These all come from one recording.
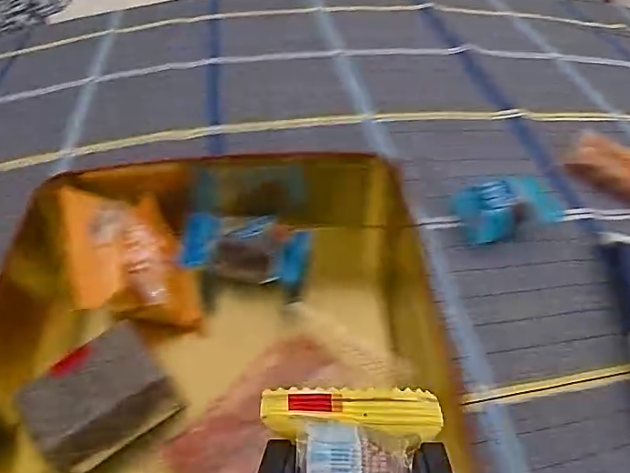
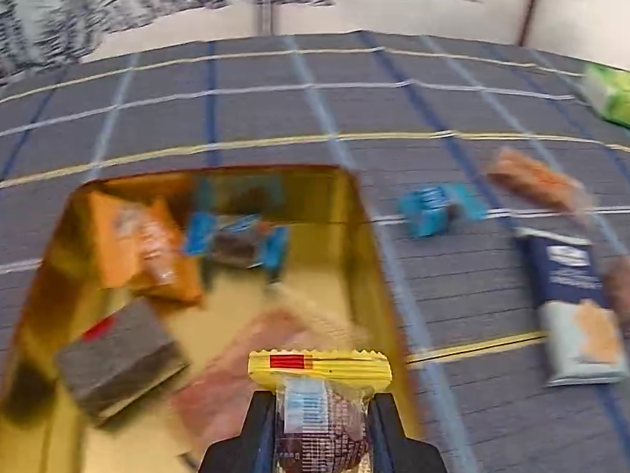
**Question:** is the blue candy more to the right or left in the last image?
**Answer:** Right

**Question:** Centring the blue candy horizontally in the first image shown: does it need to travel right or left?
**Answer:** Left

